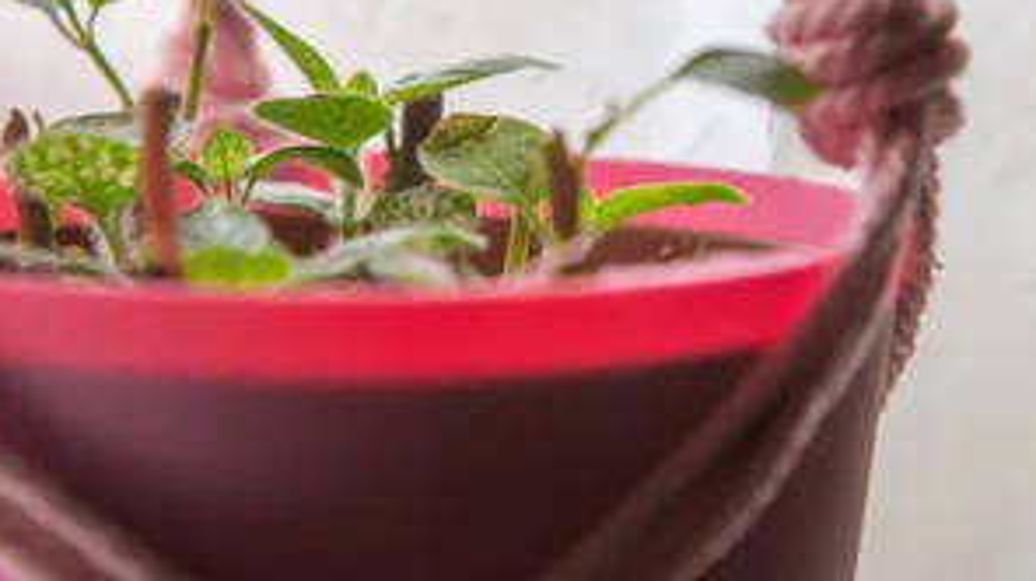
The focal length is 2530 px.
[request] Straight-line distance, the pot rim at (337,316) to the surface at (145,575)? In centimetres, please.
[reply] ~3.5 cm.
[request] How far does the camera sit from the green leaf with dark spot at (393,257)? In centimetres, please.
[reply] ~30.2 cm.
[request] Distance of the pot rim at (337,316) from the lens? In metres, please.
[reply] ~0.274 m.
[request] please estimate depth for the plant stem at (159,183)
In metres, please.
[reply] ~0.306 m.
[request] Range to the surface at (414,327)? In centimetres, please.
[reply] ~27.5 cm.
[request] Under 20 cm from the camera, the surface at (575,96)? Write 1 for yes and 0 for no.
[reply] 0
